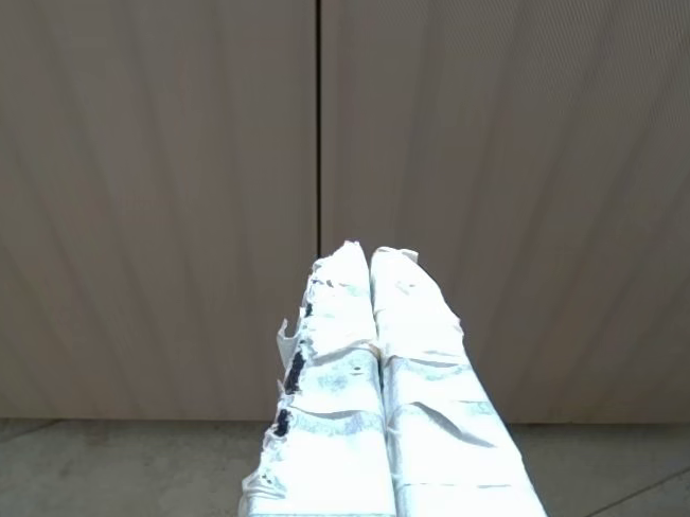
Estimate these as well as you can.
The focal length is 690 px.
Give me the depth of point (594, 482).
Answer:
30.1 in
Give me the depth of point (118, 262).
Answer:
20.6 in
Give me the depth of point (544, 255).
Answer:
20.8 in
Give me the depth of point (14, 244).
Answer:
19.8 in
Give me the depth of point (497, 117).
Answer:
16.6 in
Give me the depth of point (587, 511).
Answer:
29.3 in
